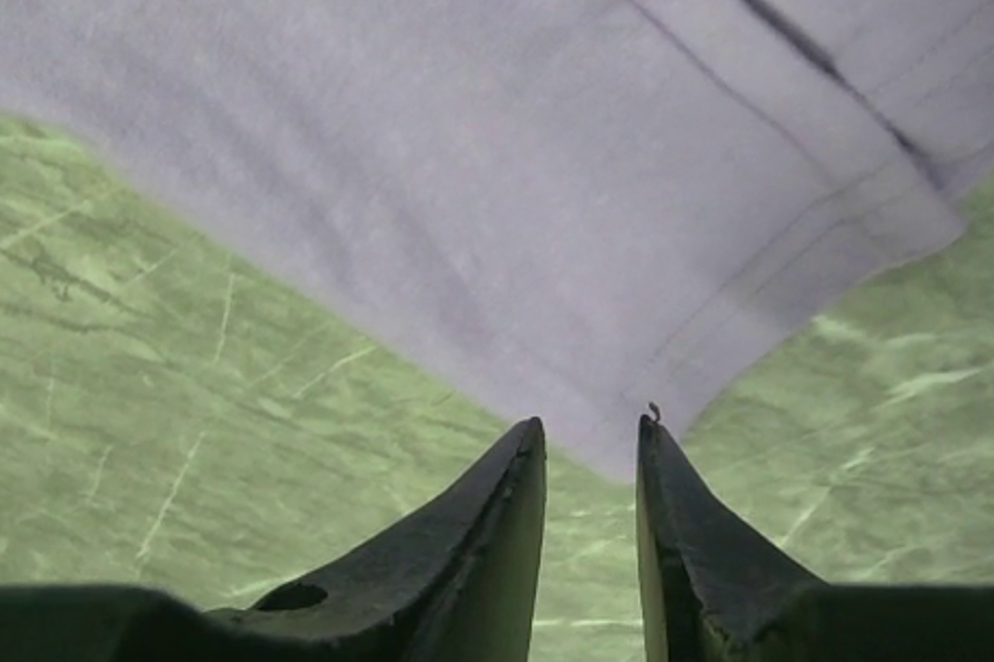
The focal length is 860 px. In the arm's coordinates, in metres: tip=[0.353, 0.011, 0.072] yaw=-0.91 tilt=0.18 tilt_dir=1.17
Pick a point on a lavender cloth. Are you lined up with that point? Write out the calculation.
Lavender cloth: at (569, 98)
Spot straight below the gripper: (620, 241)
Gap right in the picture ≈ -0.009 m
Gap up in the picture ≈ 0.035 m
Picture right, in the arm's axes = (cos(yaw), sin(yaw)) = (cos(-0.91), sin(-0.91)) = (0.614, -0.790)
Picture up, in the arm's axes = (-sin(yaw), cos(yaw)) = (0.790, 0.614)
Move = gap right · picture right + gap up · picture up = -0.009 · (0.614, -0.790) + 0.035 · (0.790, 0.614) = (0.022, 0.029) m
Target = tip + move = (0.353, 0.011) + (0.022, 0.029) = (0.375, 0.040) m
Length of the move = √(0.022² + 0.029²) = 0.036 m
Lined up (within 0.02 m)? 0.036 ≥ 0.02, so no
